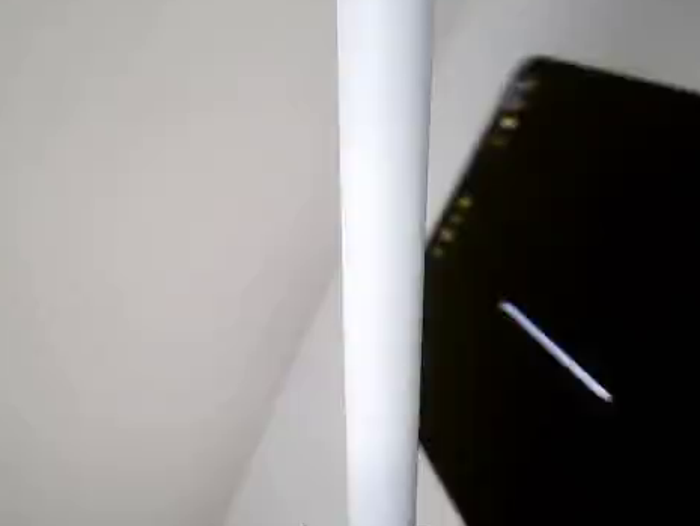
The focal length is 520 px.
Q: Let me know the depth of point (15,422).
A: 42.1 cm
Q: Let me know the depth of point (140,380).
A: 45.4 cm
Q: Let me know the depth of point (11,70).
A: 32.9 cm
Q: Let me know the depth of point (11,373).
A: 40.3 cm
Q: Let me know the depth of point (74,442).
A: 45.1 cm
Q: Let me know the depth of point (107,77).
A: 35.4 cm
